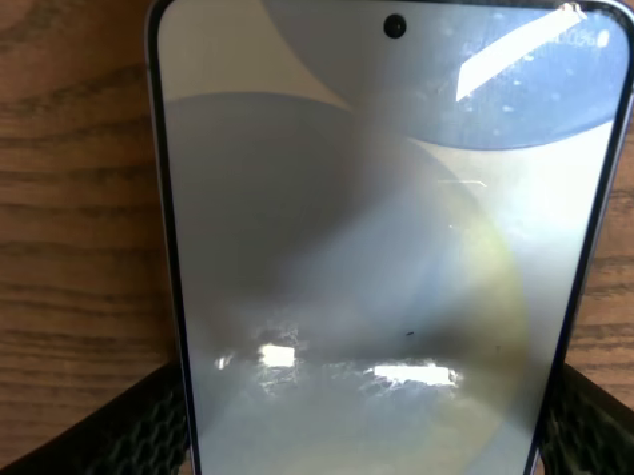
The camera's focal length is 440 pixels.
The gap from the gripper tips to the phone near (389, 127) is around 5.8 cm.
